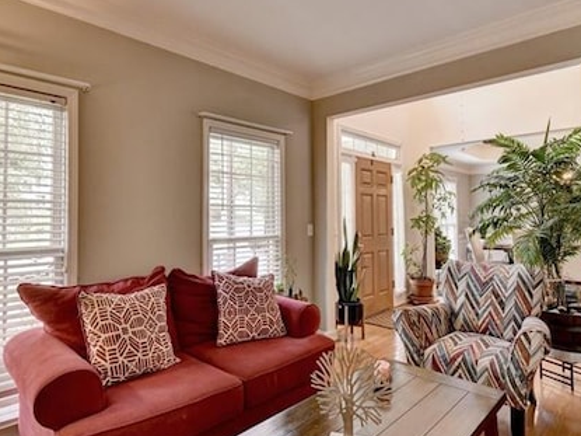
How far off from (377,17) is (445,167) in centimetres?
535

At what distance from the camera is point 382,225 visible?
5169mm

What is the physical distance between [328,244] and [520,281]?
174cm

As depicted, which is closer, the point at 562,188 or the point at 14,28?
the point at 14,28

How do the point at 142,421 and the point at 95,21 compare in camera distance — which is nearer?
the point at 142,421

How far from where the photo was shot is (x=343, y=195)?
185 inches

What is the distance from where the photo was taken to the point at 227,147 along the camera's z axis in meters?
3.14

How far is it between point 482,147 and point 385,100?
4375mm

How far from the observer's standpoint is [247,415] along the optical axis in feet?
6.30

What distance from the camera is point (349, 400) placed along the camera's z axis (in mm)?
1286

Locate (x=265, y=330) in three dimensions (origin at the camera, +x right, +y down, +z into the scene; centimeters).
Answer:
(-16, 72, 241)

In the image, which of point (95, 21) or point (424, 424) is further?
point (95, 21)

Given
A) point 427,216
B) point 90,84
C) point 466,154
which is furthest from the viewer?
point 466,154

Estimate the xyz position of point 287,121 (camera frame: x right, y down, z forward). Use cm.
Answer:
(-3, -95, 365)

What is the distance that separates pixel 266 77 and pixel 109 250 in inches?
79.7

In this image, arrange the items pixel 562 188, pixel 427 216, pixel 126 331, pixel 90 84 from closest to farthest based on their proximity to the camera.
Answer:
pixel 126 331 → pixel 90 84 → pixel 562 188 → pixel 427 216

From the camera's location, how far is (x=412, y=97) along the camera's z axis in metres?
3.21

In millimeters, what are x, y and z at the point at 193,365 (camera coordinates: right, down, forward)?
(-514, 781, 1997)

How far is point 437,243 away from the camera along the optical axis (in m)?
5.99

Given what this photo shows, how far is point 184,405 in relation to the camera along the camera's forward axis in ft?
5.37

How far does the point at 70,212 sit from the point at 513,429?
282cm

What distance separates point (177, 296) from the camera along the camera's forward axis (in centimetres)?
237

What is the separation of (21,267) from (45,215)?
31 centimetres
